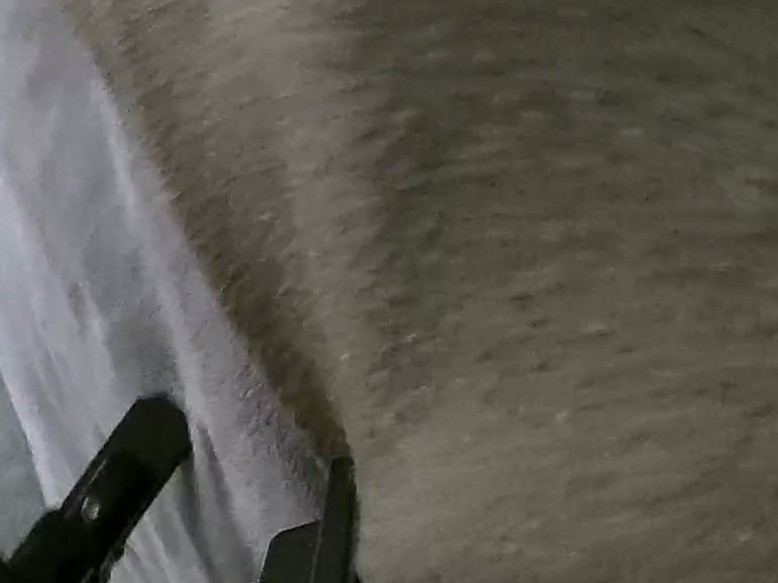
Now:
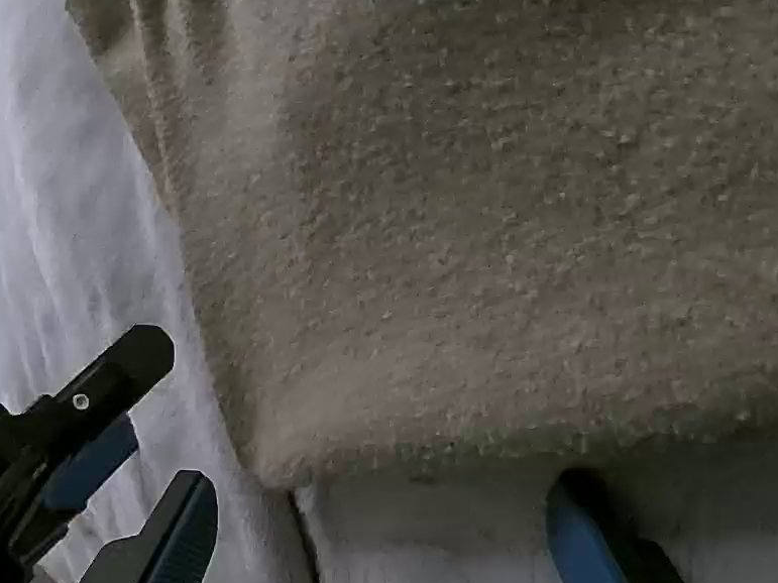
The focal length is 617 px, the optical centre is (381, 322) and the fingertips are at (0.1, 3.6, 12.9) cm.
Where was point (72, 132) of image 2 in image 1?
[28, 80]
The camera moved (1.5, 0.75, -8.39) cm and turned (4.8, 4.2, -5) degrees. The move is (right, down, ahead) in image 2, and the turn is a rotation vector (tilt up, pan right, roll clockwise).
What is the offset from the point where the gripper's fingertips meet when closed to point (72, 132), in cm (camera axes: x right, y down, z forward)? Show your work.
In image 1: (28, 80)
Lens distortion: too large to triangulate
Depth ≈ 28.2 cm
Right of the camera ≈ -16.1 cm
Down from the camera ≈ -9.9 cm
Offset = (right, down, depth) − fingertips = (-16.1, -9.9, 28.2) − (0.1, 3.6, 12.9) = (-16.2, -13.5, 15.3) cm
Would closing now pinch that exact spot? no
